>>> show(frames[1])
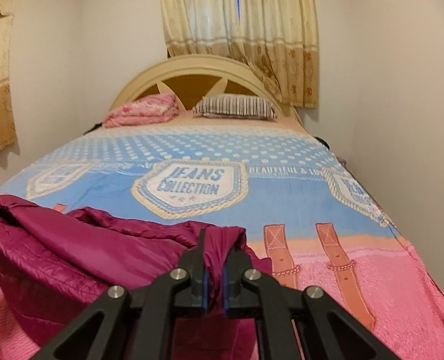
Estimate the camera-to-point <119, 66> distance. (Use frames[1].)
164 centimeters.

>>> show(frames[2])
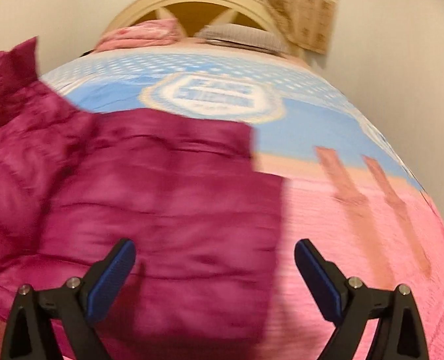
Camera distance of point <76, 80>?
50 centimeters.

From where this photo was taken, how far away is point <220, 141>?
23 centimeters.

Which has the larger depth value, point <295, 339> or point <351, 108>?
Point <351, 108>.

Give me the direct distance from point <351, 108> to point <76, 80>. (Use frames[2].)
99 centimeters.

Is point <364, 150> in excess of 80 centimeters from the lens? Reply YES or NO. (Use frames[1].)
YES.

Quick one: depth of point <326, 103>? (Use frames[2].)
52 centimeters.

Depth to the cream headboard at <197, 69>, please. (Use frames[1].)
159 centimeters.

